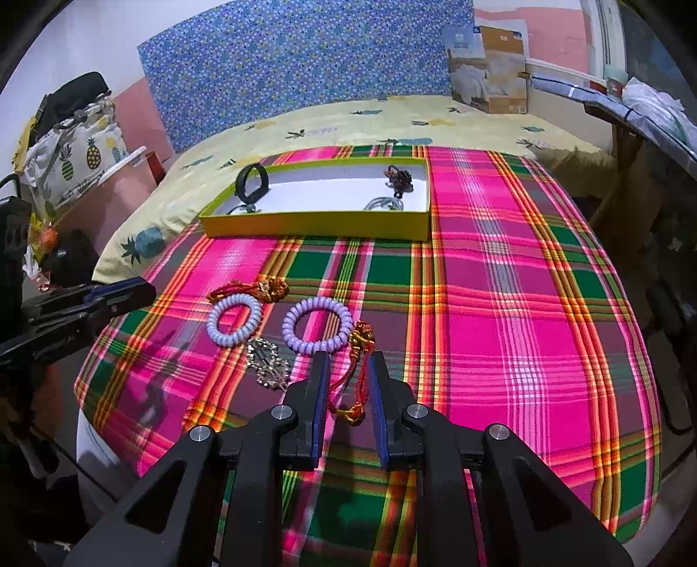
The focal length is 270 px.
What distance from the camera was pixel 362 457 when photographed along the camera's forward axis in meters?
0.132

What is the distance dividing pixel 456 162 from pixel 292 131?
2.776ft

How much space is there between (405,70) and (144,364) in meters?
1.729

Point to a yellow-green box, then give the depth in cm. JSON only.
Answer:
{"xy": [314, 228], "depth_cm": 27.1}

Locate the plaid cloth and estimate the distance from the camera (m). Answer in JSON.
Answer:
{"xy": [501, 305], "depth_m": 0.190}

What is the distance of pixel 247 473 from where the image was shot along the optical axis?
51 mm

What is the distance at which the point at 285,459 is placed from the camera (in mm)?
63

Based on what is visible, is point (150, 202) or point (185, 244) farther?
point (150, 202)

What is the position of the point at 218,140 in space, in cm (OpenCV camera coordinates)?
(-66.4, -78.6, 110.9)

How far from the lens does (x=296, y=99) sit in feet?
3.900

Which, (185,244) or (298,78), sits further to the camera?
(298,78)

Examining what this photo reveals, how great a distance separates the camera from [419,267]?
0.231 metres

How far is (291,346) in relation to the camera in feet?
0.625

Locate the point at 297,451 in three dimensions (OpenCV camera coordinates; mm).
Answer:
(-14, 44, 64)

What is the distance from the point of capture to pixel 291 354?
189mm

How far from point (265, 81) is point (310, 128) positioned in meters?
0.555

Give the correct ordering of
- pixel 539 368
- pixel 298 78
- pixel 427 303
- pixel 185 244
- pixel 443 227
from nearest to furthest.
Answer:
pixel 539 368
pixel 427 303
pixel 443 227
pixel 185 244
pixel 298 78

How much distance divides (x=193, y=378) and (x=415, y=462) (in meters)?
0.185

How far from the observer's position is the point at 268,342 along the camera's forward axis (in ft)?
0.638
